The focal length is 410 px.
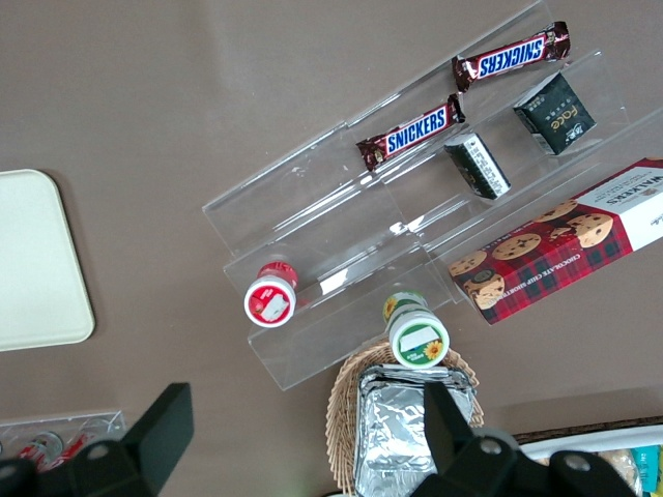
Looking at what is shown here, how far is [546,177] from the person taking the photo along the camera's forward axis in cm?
56.3

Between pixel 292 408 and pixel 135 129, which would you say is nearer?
pixel 135 129

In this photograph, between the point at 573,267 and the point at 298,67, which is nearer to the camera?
the point at 573,267

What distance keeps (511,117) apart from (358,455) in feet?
1.649

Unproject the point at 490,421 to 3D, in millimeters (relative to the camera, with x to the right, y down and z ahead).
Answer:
(243, 282, 659)

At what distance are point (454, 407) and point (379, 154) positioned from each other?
1.327 feet

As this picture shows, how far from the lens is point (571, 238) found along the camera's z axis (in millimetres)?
385

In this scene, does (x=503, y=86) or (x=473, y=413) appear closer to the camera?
(x=503, y=86)

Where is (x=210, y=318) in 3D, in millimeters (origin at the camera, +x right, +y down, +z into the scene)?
(-189, 109, 611)

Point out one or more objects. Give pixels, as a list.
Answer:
- cream tray (36, 259)

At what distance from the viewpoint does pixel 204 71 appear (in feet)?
1.753

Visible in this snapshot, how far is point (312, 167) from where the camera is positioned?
0.556 metres

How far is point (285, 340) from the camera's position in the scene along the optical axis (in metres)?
0.532

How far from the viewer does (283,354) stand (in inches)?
20.19

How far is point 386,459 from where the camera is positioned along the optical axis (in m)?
0.567

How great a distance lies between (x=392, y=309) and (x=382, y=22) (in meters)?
0.367

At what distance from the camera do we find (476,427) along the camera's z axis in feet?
2.042

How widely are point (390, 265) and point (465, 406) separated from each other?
21.6cm
